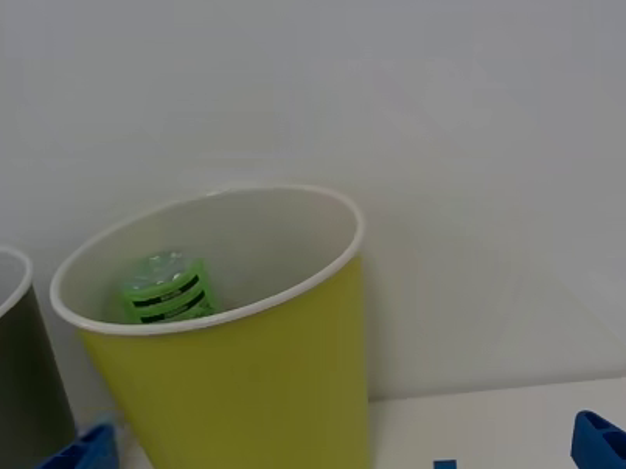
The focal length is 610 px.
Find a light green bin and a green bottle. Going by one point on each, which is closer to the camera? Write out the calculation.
Light green bin: at (263, 444), depth ≈ 37.8 cm
Green bottle: at (166, 286), depth ≈ 43.9 cm
Compare the depths: 37.8 < 43.9
Closer to the camera: light green bin
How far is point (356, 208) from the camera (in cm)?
41.8
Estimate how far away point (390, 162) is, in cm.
47.6
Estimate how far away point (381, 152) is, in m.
0.473
